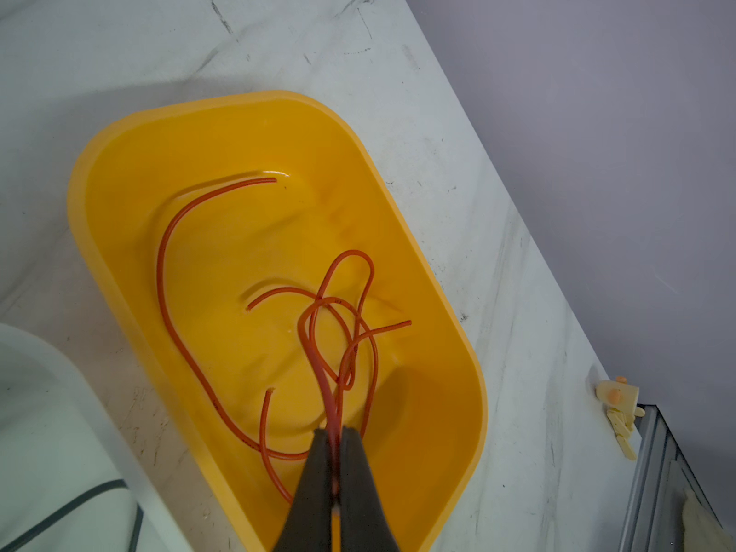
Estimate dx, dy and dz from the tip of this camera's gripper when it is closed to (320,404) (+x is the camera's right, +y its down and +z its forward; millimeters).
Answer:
(-23, 32, 118)

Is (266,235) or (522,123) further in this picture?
(522,123)

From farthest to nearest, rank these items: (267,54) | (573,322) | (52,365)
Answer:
(573,322) → (267,54) → (52,365)

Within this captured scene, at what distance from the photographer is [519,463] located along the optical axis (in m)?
0.318

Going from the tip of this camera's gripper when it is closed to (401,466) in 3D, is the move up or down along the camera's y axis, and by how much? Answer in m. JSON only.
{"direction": "down", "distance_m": 0.069}

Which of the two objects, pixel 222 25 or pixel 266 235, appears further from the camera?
pixel 222 25

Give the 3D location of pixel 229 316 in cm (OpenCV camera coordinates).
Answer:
(-8.9, 2.4, 19.1)

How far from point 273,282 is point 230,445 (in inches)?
3.81

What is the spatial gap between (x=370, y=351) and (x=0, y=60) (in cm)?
28.5

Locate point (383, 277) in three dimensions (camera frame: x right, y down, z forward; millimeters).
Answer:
(10, 1, 238)

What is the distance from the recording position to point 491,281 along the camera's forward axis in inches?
14.41

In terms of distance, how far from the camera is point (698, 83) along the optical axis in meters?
0.345

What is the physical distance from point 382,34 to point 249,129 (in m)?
0.268

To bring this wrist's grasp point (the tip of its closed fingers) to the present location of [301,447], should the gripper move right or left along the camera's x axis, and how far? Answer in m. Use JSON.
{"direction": "left", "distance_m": 0.034}

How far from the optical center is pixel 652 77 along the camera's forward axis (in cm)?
36.1

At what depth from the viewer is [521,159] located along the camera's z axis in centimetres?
47.6

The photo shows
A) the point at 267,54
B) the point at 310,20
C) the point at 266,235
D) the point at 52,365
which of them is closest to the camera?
the point at 52,365

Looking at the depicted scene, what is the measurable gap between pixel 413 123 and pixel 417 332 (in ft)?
0.762

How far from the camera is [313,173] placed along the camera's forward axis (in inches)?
9.18

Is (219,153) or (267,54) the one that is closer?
(219,153)

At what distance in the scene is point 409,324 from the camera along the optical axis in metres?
0.241

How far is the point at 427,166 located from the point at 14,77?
1.080 ft

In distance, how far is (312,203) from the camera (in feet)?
0.802

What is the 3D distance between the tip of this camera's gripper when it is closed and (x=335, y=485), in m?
0.023

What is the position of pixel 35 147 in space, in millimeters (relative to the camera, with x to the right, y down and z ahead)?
(-186, -67, 155)

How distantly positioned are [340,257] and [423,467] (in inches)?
5.81

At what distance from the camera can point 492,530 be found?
279 mm
